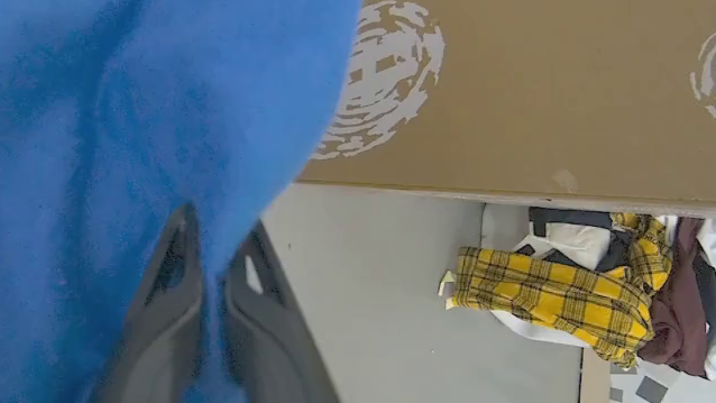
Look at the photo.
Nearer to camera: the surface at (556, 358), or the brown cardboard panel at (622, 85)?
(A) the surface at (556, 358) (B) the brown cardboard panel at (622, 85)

B

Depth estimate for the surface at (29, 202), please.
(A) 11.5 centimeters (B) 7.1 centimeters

A

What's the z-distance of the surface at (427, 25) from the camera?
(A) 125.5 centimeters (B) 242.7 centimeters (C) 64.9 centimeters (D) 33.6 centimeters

C

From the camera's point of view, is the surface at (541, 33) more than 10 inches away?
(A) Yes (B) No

A

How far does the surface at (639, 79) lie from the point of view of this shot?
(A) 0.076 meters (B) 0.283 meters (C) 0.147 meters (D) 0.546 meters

D

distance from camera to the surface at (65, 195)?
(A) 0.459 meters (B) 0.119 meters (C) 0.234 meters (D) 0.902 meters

B

